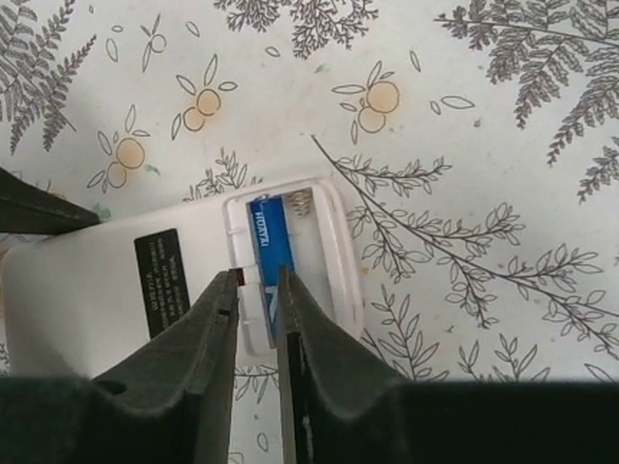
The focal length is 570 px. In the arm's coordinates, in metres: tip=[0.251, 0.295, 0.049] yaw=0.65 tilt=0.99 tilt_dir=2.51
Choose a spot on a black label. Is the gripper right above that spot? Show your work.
Black label: pixel (164, 288)
Going straight down, the gripper lands at: (302, 277)
Error right in the image ≈ -0.041 m
Error up in the image ≈ -0.003 m
Image right, in the arm's axes = (cos(yaw), sin(yaw)) = (cos(0.65), sin(0.65)) = (0.796, 0.605)
Image up, in the arm's axes = (-sin(yaw), cos(yaw)) = (-0.605, 0.796)
Move = error right · image right + error up · image up = -0.041 · (0.796, 0.605) + (-0.003) · (-0.605, 0.796) = (-0.031, -0.027) m
New position = tip + move = (0.251, 0.295) + (-0.031, -0.027) = (0.220, 0.268) m
Distance to move = √((-0.031)² + (-0.027)²) = 0.041 m
Lined up (within 0.02 m)? 0.041 ≥ 0.02, so no
